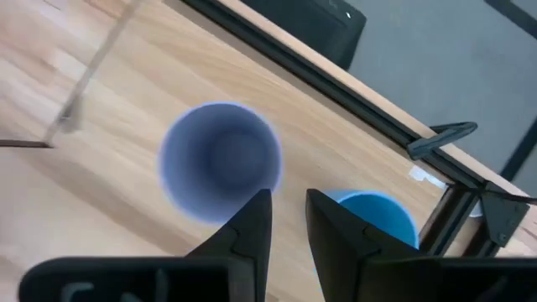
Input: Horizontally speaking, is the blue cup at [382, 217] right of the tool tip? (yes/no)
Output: yes
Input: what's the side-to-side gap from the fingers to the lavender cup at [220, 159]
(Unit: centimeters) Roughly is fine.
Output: 6 to the left
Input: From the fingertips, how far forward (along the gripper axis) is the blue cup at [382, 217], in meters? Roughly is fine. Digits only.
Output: 0.09
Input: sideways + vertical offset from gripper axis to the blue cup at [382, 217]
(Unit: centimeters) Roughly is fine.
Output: 8 to the right; 7 down
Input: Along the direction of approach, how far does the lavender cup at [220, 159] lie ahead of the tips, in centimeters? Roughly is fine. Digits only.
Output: 17
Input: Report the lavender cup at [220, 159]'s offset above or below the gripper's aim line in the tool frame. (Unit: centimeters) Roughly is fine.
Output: 5 down
